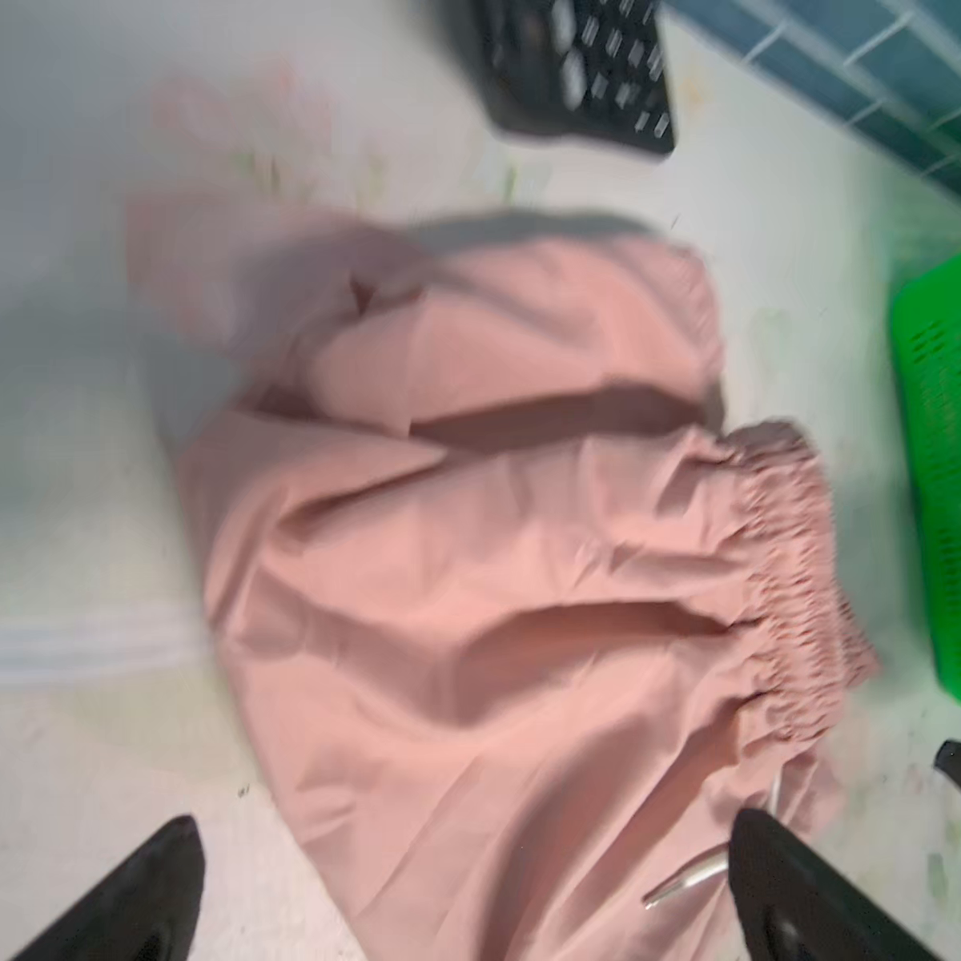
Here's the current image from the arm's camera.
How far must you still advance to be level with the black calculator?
0.229 m

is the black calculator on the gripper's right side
Yep

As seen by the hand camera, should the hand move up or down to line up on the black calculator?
Up

